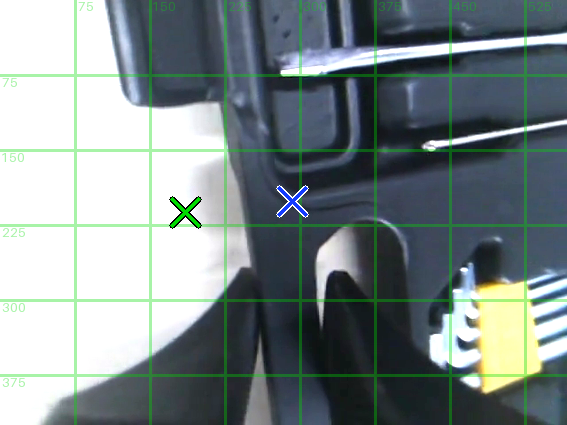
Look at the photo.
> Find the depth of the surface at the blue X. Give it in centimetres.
10cm.
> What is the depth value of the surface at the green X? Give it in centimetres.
14cm.
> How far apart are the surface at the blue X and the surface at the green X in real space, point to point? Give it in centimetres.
5cm.
